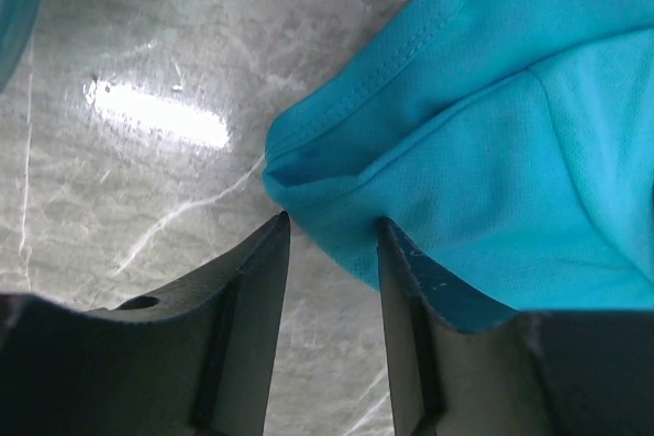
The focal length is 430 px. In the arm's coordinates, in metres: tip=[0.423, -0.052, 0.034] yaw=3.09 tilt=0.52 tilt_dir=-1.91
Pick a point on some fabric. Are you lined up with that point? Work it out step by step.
Fabric: at (519, 120)
Spot straight below the gripper: (330, 213)
Gap right in the picture ≈ 0.068 m
Gap up in the picture ≈ 0.034 m
Picture right, in the arm's axes = (cos(yaw), sin(yaw)) = (cos(3.09), sin(3.09)) = (-0.999, 0.052)
Picture up, in the arm's axes = (-sin(yaw), cos(yaw)) = (-0.052, -0.999)
Move = gap right * picture right + gap up * picture up = 0.068 * (-0.999, 0.052) + 0.034 * (-0.052, -0.999) = (-0.070, -0.030) m
New position = tip + move = (0.423, -0.052) + (-0.070, -0.030) = (0.353, -0.082) m
Distance to move = sqrt((-0.070)^2 + (-0.030)^2) = 0.076 m
Lined up (within 0.02 m)? 0.076 >= 0.02, so no
